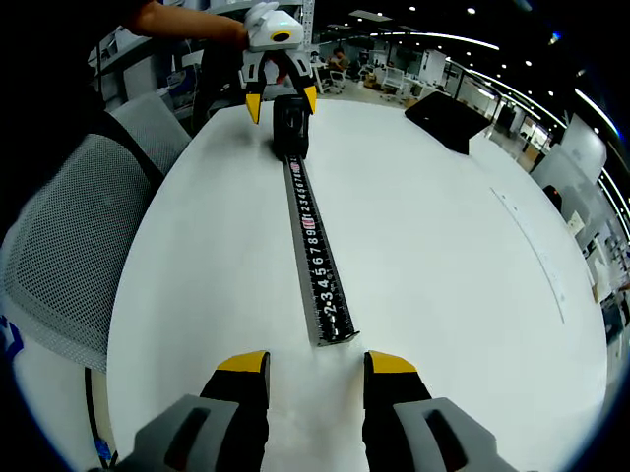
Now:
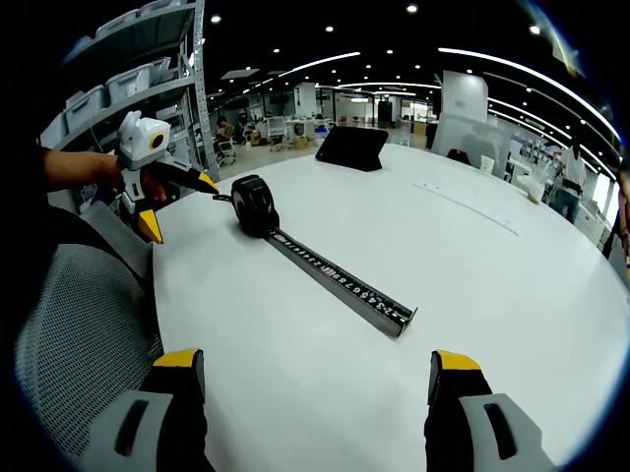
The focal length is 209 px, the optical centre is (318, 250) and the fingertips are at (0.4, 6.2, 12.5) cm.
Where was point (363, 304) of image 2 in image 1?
[309, 283]
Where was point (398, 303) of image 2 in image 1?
[347, 308]
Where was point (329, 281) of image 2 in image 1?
[299, 235]
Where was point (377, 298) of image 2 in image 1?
[331, 285]
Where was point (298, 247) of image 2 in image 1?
[304, 183]
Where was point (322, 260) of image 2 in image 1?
[313, 207]
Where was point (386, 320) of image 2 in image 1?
[317, 318]
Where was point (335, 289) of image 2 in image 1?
[298, 247]
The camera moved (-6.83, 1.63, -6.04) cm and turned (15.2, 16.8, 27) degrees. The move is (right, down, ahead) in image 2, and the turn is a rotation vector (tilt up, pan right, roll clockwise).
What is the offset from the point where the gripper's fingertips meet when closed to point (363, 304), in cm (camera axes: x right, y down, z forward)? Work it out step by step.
Match in image 1: (309, 283)
Lens distortion: small
With the camera's turn undone = (309, 283) rotated by (-15.2, -16.8, -27) degrees = (276, 361)
Disparity in x = 276 - 363 = -87 px
Pixels from centre = 276 - 318 = -42 px
Depth = (focal length * move right - pixels from centre * move ahead) / disparity = (209 * (-6.83) - (-42) * (-6.04)) / (-87) = (-1427.47 - 253.68) / (-87) = -1681.15 / (-87) = 19.3 cm
Right of the camera ~ 4.4 cm
Down from the camera ~ 5.2 cm
Offset = (right, down, depth) - fingertips = (4.4, 5.2, 19.3) - (0.4, 6.2, 12.5) = (4.0, -1.0, 6.8) cm
Between the fingers? no
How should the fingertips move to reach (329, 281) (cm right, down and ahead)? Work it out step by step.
Match in image 1: (299, 235)
Lens distortion: small
With the camera's turn undone = (299, 235) rotated by (-15.2, -16.8, -27) degrees = (243, 317)
Disparity in x = 243 - 329 = -86 px
Pixels from centre = 243 - 318 = -75 px
Depth = (focal length * move right - pixels from centre * move ahead) / disparity = (209 * (-6.83) - (-75) * (-6.04)) / (-86) = (-1427.47 - 453) / (-86) = -1880.47 / (-86) = 21.9 cm
Right of the camera ~ 1.2 cm
Down from the camera ~ 3.4 cm
Offset = (right, down, depth) - fingertips = (1.2, 3.4, 21.9) - (0.4, 6.2, 12.5) = (0.8, -2.8, 9.4) cm
Between the fingers? no
